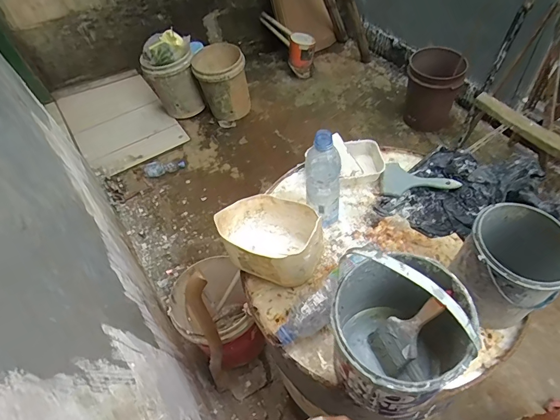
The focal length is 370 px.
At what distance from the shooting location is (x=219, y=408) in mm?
1466

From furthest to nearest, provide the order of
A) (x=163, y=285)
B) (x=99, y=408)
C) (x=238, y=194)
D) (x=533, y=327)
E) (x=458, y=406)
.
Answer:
(x=238, y=194), (x=163, y=285), (x=533, y=327), (x=458, y=406), (x=99, y=408)

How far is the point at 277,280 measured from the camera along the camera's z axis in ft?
2.25

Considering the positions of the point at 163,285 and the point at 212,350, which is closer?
the point at 212,350

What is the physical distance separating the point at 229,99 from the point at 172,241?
1.04 m

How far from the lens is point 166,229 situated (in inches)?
82.32

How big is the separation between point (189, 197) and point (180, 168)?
264 millimetres

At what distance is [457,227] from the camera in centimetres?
77.0

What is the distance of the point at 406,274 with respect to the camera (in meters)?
0.39

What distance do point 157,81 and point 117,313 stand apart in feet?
5.91

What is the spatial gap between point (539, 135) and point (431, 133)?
1.07m

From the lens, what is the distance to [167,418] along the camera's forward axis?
868 mm

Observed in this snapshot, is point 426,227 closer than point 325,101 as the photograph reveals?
Yes

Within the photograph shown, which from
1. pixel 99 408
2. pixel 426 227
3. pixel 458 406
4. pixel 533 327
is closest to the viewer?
pixel 99 408

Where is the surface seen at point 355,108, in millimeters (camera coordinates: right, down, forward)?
(542, -725, 2608)

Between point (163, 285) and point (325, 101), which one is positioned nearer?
point (163, 285)

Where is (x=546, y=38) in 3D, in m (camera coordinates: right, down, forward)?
(1.107, -0.715, 1.467)

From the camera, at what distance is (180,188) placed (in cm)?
227.9

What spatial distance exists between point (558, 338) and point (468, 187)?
1.19 meters

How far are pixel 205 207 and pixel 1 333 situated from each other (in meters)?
1.69

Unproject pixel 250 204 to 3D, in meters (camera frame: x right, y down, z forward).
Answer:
(-0.059, -0.012, 0.763)

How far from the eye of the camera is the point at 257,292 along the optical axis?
0.73m

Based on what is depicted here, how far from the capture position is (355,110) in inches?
102.33
